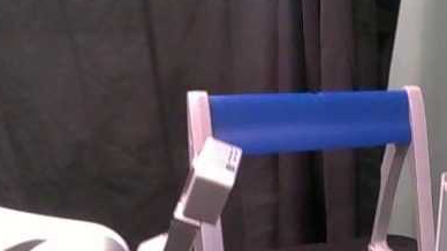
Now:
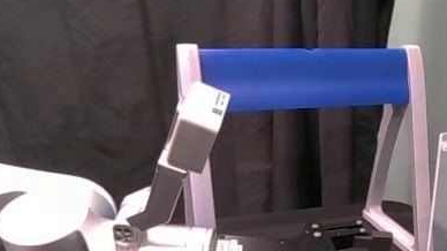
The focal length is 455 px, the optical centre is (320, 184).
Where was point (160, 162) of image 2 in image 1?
[176, 215]
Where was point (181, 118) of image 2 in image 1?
[196, 174]
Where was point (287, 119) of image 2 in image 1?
[292, 155]
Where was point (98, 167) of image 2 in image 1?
[107, 204]
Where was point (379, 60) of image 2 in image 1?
[381, 102]
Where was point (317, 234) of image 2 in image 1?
out of view
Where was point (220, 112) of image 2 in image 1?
[233, 168]
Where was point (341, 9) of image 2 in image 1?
[343, 50]
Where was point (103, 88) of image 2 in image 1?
[112, 125]
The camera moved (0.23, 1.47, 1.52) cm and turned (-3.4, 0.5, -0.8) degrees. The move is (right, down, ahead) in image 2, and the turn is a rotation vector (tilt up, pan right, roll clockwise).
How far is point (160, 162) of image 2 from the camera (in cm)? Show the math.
In image 1: (176, 215)
Lens distortion: small
Without the rotation = (176, 215) rotated by (3.4, -0.5, 0.8) degrees = (172, 186)
Disparity in y = 186 − 162 = 24 px
Pixels from centre = 186 − 184 = 2 px
Depth = (focal length × move down − pixels from centre × move ahead) ÷ disparity = (455 × 1.47 − 2 × 1.52) ÷ 24 = (668.85 − 3.04) ÷ 24 = 665.81 ÷ 24 = 27.7 cm
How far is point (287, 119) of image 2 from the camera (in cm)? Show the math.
In image 1: (292, 155)
Lens distortion: small
Without the rotation = (292, 155) rotated by (3.4, -0.5, 0.8) degrees = (288, 127)
Disparity in y = 127 − 119 = 8 px, too small to triangulate
Estimated depth ≈ 100.4 cm
